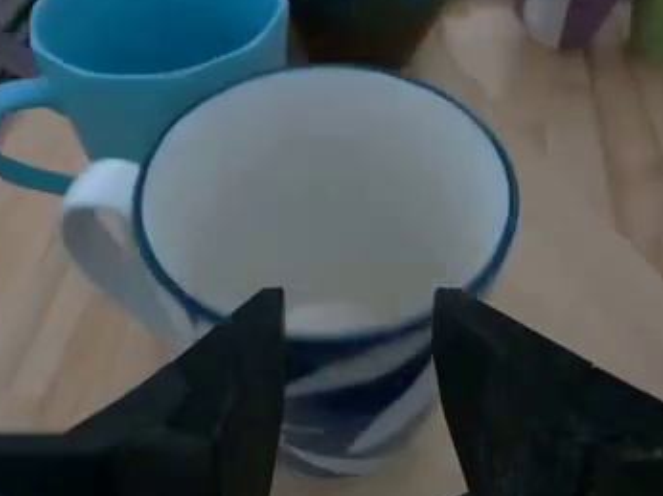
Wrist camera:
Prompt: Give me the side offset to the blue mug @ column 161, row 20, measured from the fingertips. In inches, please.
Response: 2.9 in to the left.

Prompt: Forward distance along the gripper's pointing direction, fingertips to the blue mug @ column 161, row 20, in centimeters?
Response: About 16.9 cm.

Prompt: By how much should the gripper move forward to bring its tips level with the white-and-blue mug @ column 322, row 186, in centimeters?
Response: About 7.6 cm.

